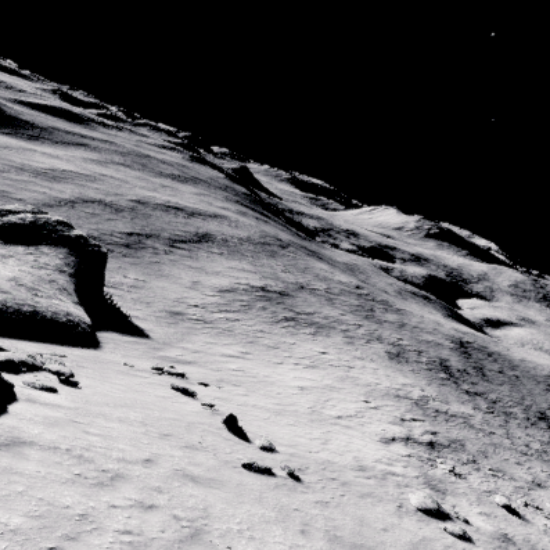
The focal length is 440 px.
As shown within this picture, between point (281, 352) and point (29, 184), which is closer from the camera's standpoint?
point (281, 352)

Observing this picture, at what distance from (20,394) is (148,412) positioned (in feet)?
13.9

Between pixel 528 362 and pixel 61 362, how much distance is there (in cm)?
7509

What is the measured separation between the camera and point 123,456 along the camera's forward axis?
9.92 m

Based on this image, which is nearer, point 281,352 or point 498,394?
point 281,352

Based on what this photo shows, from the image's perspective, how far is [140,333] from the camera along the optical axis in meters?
31.1

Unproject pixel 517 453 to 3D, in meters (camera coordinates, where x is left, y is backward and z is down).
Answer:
(-17.32, -31.19, 13.01)

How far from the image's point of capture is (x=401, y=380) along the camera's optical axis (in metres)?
39.7

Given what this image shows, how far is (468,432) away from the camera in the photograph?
31.1m

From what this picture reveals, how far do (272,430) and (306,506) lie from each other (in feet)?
21.3

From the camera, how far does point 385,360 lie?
149 ft

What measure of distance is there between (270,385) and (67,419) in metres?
16.8

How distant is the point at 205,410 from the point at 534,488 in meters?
20.4

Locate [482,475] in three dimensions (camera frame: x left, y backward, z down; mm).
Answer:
(-11220, -23351, 11019)

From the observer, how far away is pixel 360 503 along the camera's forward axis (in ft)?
43.4

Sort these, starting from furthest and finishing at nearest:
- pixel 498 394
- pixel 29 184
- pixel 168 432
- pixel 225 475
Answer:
1. pixel 29 184
2. pixel 498 394
3. pixel 168 432
4. pixel 225 475

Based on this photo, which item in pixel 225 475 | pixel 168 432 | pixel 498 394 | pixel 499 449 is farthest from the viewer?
pixel 498 394

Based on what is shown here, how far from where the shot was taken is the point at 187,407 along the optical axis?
17.2 meters

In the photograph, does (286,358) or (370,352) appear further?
(370,352)

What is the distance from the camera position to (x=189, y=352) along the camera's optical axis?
2937cm

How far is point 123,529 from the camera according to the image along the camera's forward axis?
7.22m

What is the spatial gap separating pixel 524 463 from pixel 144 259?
43.9 metres

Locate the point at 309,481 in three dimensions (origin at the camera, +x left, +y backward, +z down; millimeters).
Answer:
(-1087, -13428, 6620)
